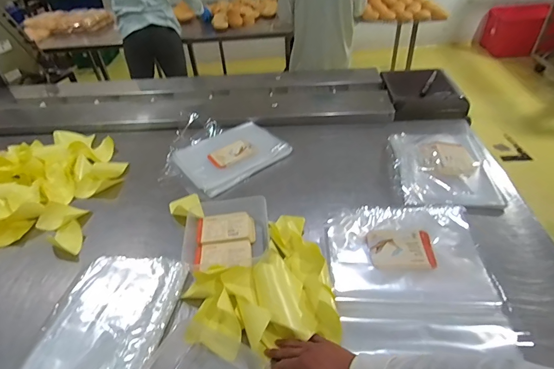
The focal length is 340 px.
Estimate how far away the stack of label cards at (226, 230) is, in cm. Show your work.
Edge pixels: (197, 228), (255, 227)
Real span ≈ 14.6 cm
Span in the image = √((255 − 197)² + (228 − 227)²) = 58 px
Distance = focal length × real span / span in the image = 340 × 14.6 / 58 = 85.6 cm
